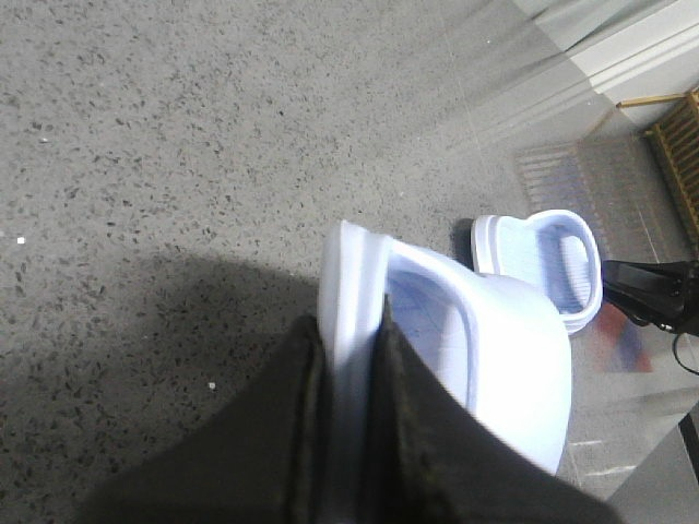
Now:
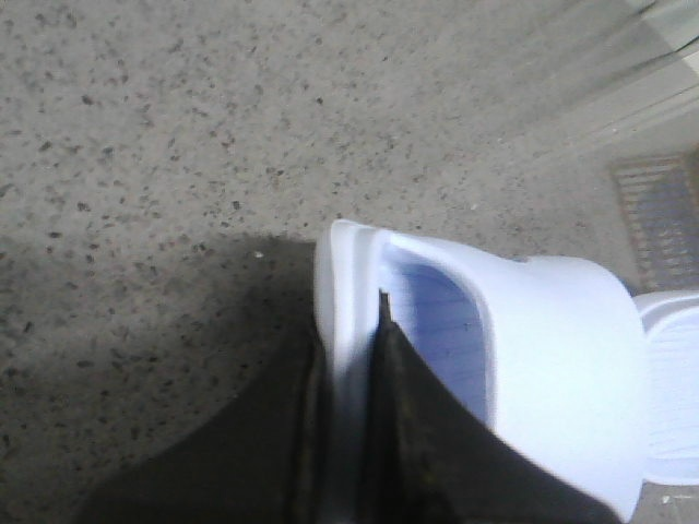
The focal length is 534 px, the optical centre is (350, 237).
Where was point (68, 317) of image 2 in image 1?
[124, 284]
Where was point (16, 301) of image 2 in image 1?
[90, 273]
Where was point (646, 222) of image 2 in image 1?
[543, 202]
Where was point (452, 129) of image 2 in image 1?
[381, 131]
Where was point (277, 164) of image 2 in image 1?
[253, 165]
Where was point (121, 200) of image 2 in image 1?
[148, 198]
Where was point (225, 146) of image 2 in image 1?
[215, 153]
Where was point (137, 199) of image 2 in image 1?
[158, 196]
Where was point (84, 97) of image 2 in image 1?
[113, 120]
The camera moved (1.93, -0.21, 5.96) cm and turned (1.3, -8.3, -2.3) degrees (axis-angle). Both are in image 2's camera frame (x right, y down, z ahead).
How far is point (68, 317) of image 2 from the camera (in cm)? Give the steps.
In image 1: (124, 284)
Lens distortion: small
Without the rotation = (124, 284) rotated by (-1.3, 8.3, 2.3) degrees = (208, 286)
Disparity in x = 208 - 68 = 140 px
Pixels from centre = 208 - 350 = -142 px
Depth = (focal length * move right - pixels from centre * move ahead) / disparity = (534 * 1.93 - (-142) * 5.96) / 140 = (1030.62 - (-846.32)) / 140 = 1876.94 / 140 = 13.4 cm
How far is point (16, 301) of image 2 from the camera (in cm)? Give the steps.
In image 1: (90, 273)
Lens distortion: small
Without the rotation = (90, 273) rotated by (-1.3, 8.3, 2.3) degrees = (178, 274)
Disparity in x = 178 - 16 = 162 px
Pixels from centre = 178 - 350 = -172 px
Depth = (focal length * move right - pixels from centre * move ahead) / disparity = (534 * 1.93 - (-172) * 5.96) / 162 = (1030.62 - (-1025.12)) / 162 = 2055.74 / 162 = 12.7 cm
